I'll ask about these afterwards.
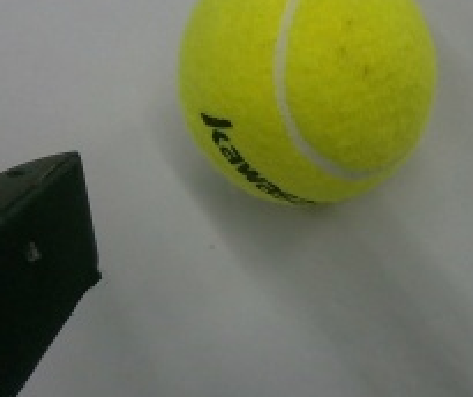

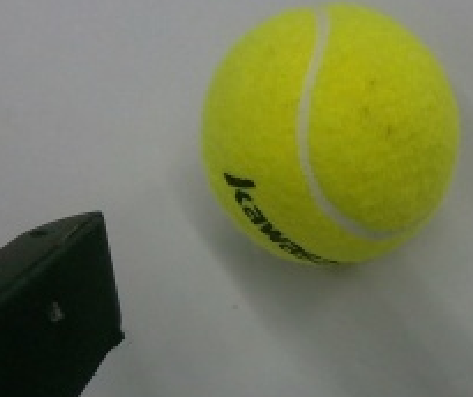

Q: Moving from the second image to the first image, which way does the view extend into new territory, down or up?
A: down
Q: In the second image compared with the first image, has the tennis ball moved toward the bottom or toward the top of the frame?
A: toward the bottom
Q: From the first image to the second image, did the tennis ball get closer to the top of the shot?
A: no
